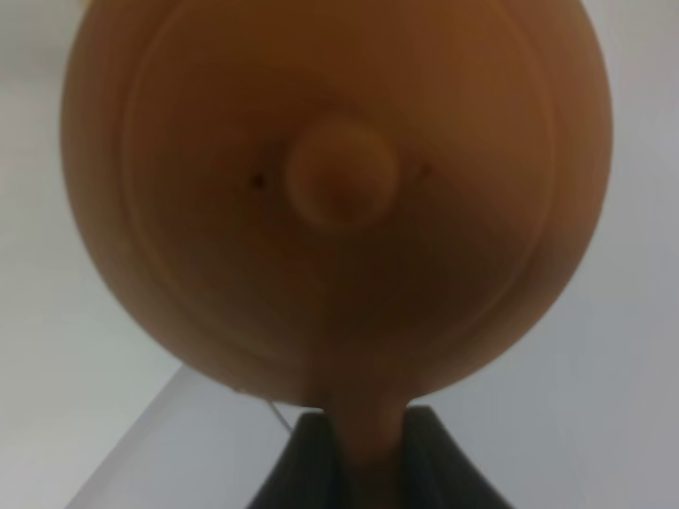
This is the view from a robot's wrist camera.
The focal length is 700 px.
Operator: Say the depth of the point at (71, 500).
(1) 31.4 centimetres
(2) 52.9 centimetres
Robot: (2)
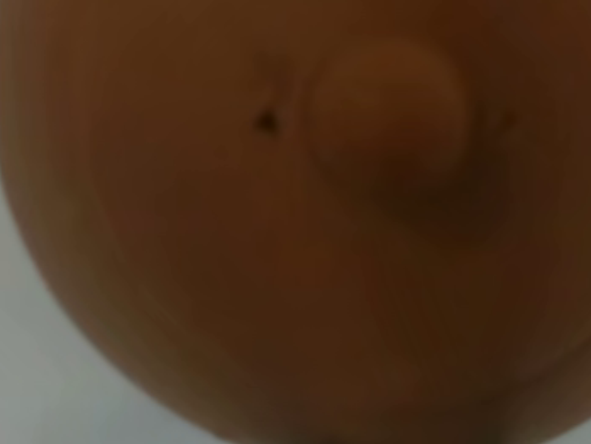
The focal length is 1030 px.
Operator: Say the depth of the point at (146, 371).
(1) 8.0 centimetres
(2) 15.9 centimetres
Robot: (2)
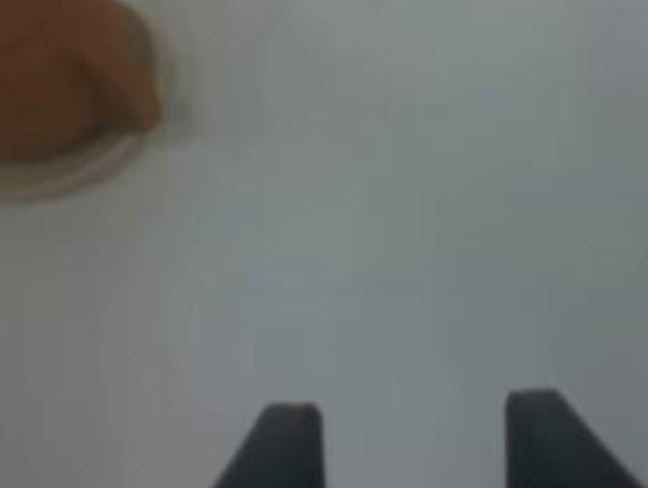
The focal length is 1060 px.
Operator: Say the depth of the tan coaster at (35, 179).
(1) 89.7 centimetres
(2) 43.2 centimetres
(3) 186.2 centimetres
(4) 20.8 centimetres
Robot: (2)
